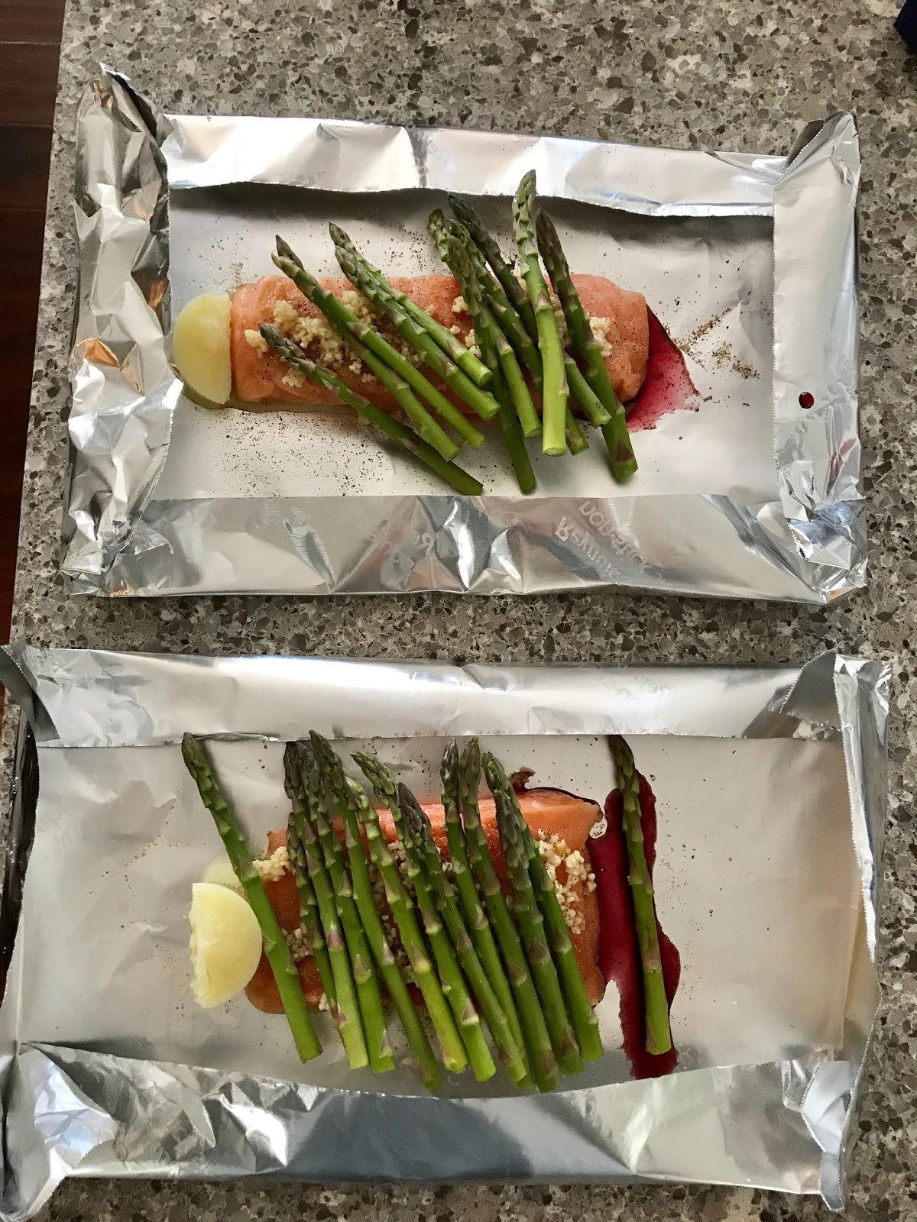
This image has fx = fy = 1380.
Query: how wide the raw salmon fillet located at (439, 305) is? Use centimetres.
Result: 5.6 cm
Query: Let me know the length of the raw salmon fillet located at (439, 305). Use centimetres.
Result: 18.5 cm
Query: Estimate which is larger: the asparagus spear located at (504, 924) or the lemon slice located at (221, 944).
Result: the asparagus spear
